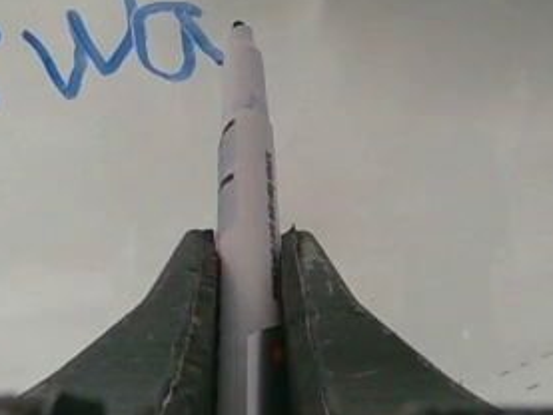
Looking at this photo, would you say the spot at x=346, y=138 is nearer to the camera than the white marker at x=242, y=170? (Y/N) N
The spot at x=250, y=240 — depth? approximately 13.1 cm
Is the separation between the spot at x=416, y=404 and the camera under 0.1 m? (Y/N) Y
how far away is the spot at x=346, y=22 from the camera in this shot approximately 21.1 cm
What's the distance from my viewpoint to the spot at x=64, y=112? approximately 23.3 cm
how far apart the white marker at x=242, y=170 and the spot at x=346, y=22 approximately 8.0 cm
